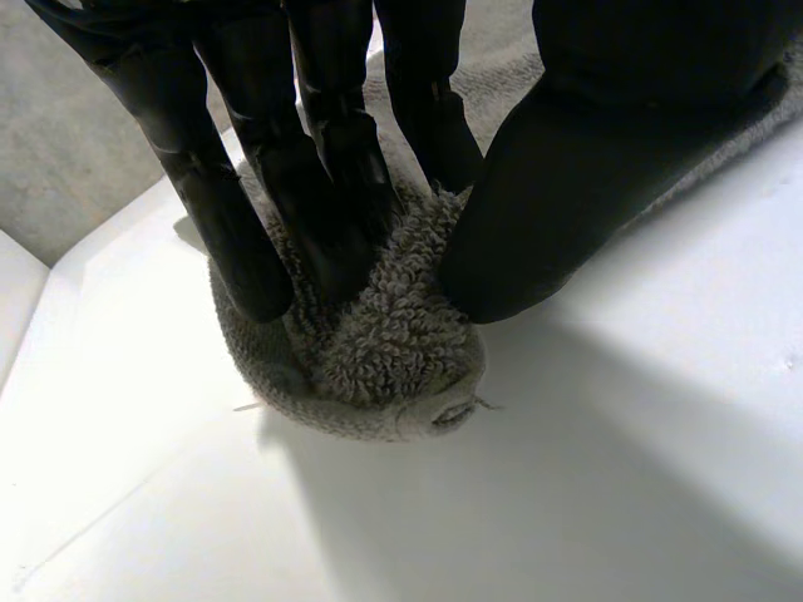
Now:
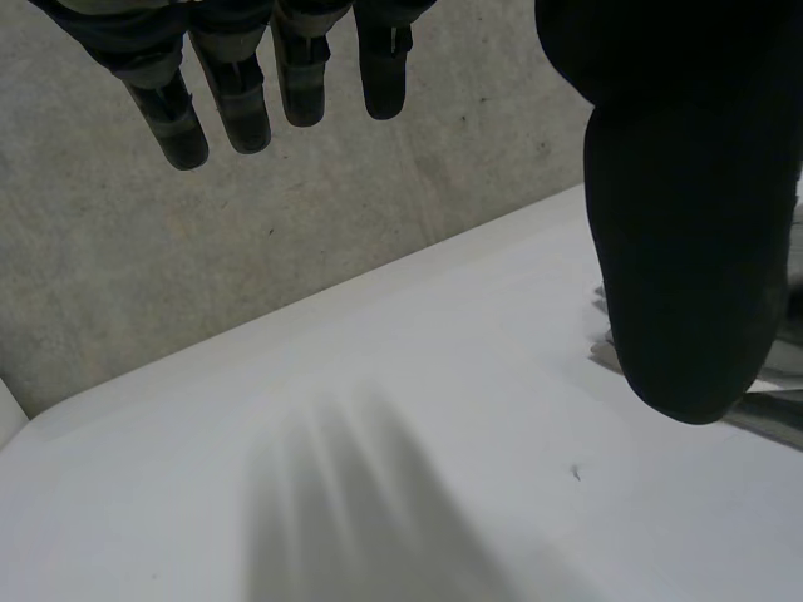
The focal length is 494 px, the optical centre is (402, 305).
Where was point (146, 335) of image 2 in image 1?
[128, 165]
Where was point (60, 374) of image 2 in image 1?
[59, 218]
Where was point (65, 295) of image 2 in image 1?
[33, 135]
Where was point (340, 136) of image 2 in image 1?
out of view
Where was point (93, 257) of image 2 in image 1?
[45, 88]
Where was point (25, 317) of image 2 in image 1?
[2, 165]
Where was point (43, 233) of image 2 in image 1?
out of view
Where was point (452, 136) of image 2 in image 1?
out of view
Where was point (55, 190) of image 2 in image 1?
out of view
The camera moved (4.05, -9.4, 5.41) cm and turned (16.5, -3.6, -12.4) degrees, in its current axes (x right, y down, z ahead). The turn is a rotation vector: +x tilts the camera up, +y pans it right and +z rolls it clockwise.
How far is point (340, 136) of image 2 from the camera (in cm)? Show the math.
Same point in image 1: out of view, so can't triangulate
Depth by eye: about 62.0 cm
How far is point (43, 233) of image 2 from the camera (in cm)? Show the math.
Same point in image 1: out of view, so can't triangulate
Depth by eye: about 53.8 cm
